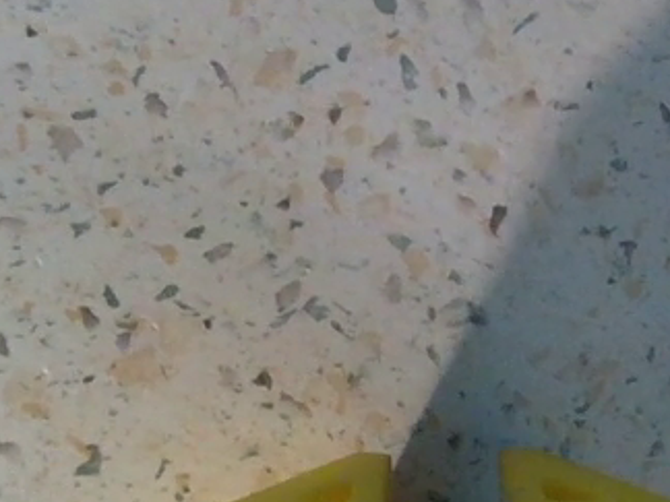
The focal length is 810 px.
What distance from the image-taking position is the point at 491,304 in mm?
97

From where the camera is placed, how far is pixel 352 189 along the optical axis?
93mm

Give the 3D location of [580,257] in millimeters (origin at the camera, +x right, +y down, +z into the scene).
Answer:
(30, 1, 98)

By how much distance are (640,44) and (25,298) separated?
7.6cm

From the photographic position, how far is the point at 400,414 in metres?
0.097

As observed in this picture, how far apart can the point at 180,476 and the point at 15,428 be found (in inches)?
0.71

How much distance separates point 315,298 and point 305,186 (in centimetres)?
1.3

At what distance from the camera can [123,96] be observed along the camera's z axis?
0.289 feet

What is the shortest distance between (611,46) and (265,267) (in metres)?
0.049

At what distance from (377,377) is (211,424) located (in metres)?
0.019

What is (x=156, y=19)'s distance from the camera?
0.088 metres

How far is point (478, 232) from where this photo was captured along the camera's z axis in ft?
0.313

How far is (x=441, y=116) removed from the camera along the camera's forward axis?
9.3 cm

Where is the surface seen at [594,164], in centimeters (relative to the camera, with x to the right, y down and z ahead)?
(3.2, -1.1, 9.6)

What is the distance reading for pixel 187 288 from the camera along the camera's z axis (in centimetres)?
9.2

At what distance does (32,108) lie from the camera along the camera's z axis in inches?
3.44

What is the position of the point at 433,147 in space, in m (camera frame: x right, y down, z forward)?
(0.011, -0.012, 0.093)
